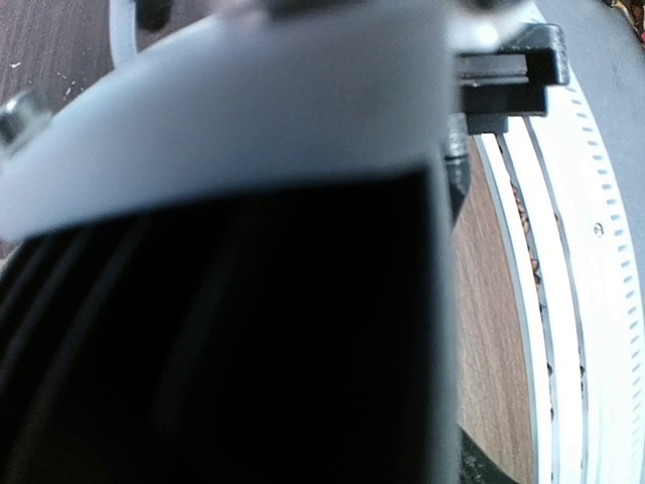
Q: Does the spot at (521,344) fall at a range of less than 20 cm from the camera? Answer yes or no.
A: yes
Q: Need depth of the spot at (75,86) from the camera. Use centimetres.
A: 12.1 cm
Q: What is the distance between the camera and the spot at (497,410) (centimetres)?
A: 14.4 cm
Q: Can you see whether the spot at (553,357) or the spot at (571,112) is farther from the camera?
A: the spot at (571,112)
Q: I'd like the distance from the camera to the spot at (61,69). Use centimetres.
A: 12.0 cm
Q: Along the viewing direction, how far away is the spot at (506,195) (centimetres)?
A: 16.2 cm
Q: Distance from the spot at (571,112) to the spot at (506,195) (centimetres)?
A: 10.7 cm
